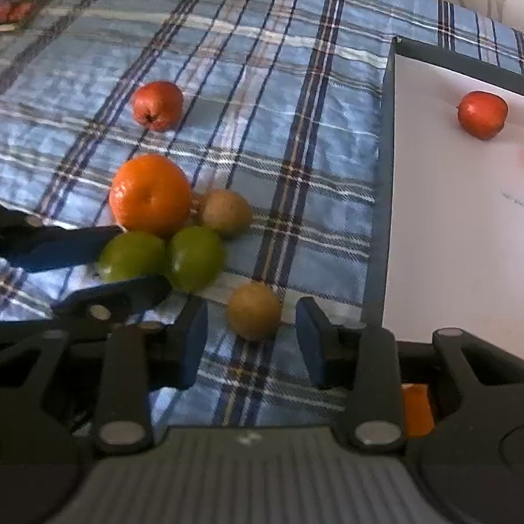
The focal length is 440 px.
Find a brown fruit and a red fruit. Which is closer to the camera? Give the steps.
Brown fruit: pixel (254, 310), depth ≈ 17.7 cm
Red fruit: pixel (483, 114), depth ≈ 25.2 cm
Comparison: 17.7 < 25.2
Closer: brown fruit
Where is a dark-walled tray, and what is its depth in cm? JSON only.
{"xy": [386, 216], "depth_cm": 18.3}
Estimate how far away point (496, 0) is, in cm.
46.7
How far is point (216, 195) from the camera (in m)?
0.208
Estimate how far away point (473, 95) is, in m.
0.258
